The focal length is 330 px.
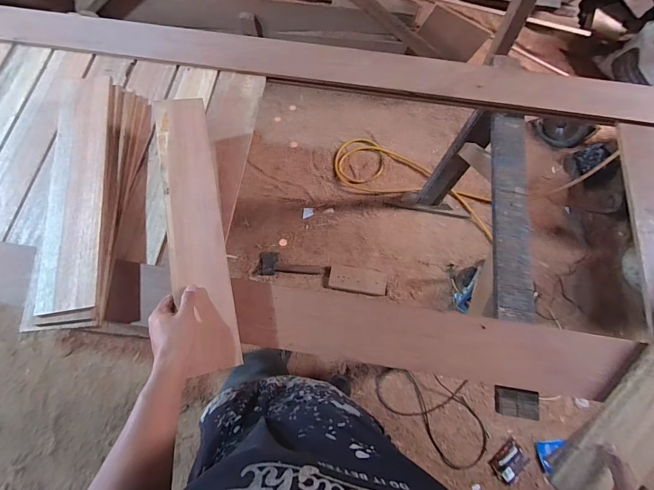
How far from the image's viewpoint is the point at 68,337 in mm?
1308

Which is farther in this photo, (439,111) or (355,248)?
(439,111)

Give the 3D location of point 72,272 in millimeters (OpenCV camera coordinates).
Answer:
(-487, 51, 611)

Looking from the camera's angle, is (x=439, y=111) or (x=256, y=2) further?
(x=439, y=111)

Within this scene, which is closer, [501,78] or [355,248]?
[501,78]

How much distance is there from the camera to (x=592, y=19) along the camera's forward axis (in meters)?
1.81

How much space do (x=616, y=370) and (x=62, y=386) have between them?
173.0cm

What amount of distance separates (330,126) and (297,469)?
164.7cm

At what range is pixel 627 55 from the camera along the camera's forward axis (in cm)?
176.5

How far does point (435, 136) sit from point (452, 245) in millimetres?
594

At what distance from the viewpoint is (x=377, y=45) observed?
4.897 feet

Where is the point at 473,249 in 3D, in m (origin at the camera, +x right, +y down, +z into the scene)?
(0.668, 0.016, 1.533)

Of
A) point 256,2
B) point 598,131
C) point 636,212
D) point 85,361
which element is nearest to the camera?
point 636,212

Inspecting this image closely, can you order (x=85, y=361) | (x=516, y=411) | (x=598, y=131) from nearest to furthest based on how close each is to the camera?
(x=516, y=411), (x=85, y=361), (x=598, y=131)

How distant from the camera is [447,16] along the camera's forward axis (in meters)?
1.37

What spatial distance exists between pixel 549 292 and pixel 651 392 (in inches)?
35.79

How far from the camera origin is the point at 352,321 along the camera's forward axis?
2.265 ft

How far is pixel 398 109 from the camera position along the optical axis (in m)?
1.63

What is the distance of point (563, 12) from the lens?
1.77 m

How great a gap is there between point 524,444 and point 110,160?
5.228ft

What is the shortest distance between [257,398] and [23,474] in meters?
1.28

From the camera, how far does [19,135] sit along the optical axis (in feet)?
2.52

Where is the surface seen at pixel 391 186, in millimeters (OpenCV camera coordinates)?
(312, -292, 1613)
